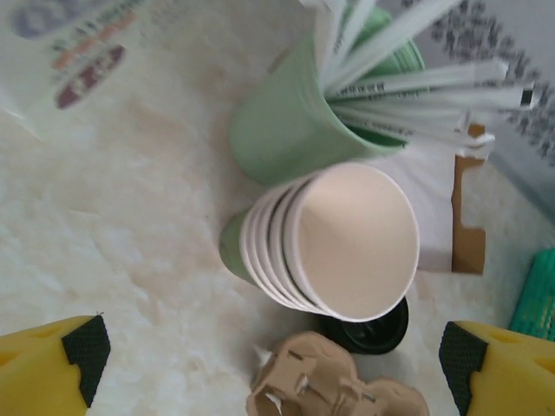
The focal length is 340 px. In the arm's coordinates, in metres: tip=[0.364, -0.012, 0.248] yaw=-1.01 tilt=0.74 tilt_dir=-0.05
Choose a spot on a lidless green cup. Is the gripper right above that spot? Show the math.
Lidless green cup: at (288, 134)
Going straight down, the gripper lands at: (149, 279)
Offset right in the picture ≈ 0.080 m
Offset up in the picture ≈ 0.113 m
Picture right, in the arm's axes = (cos(yaw), sin(yaw)) = (cos(-1.01), sin(-1.01)) = (0.532, -0.847)
Picture up, in the arm's axes = (-sin(yaw), cos(yaw)) = (0.847, 0.532)
Move = offset right * picture right + offset up * picture up = 0.080 * (0.532, -0.847) + 0.113 * (0.847, 0.532) = (0.138, -0.008) m
New position = tip + move = (0.364, -0.012) + (0.138, -0.008) = (0.502, -0.020) m
Length of the move = sqrt(0.138^2 + (-0.008)^2) = 0.138 m
Lined up (within 0.02 m)? 0.138 >= 0.02, so no
